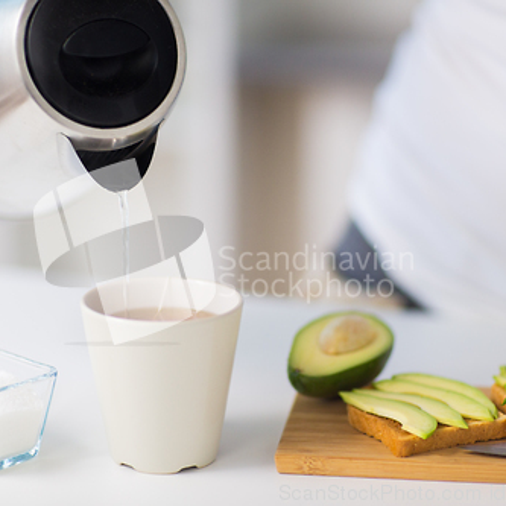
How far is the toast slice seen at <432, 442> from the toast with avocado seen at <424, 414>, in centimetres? I'd say 1.7 centimetres.
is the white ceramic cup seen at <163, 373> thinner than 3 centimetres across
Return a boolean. false
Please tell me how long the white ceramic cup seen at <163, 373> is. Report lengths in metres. Around 0.105 metres long.
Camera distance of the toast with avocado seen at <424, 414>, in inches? Close to 25.4 inches.
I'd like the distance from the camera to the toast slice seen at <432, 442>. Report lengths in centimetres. About 63.9 centimetres from the camera.
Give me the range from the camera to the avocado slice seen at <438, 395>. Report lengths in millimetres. About 677 millimetres from the camera.
